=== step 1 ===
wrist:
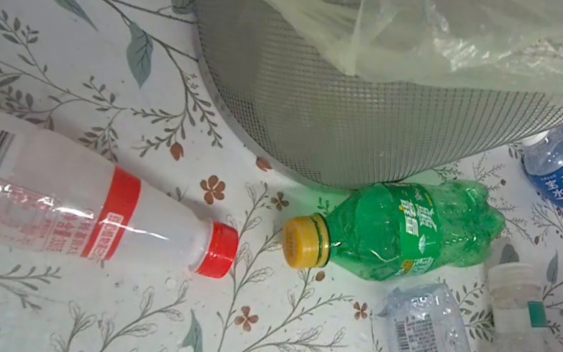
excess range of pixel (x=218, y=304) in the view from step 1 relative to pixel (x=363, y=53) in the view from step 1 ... 141 mm
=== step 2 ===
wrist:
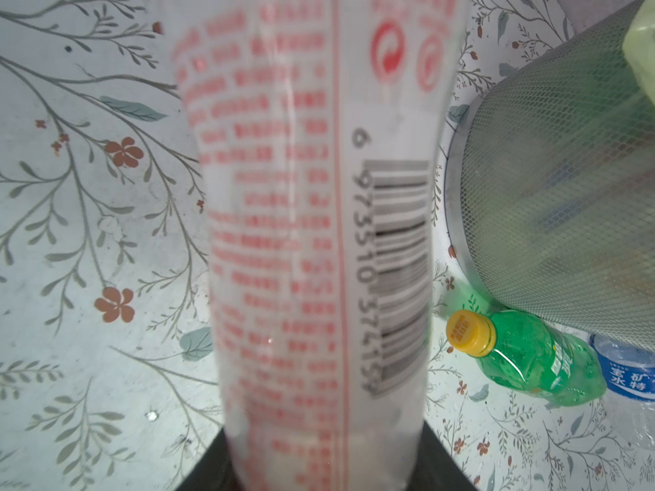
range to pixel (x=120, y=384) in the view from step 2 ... 150 mm
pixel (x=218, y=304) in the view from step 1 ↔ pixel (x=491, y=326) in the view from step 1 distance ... 222 mm
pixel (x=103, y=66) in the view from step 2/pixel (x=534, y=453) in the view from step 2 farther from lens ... Pixel (x=534, y=453) in the view from step 2
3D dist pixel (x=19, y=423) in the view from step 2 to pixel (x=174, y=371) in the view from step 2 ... 68 mm
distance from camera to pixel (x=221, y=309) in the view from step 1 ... 302 mm
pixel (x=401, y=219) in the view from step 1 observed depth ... 297 mm
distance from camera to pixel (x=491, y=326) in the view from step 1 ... 369 mm
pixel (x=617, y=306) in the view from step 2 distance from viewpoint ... 152 mm
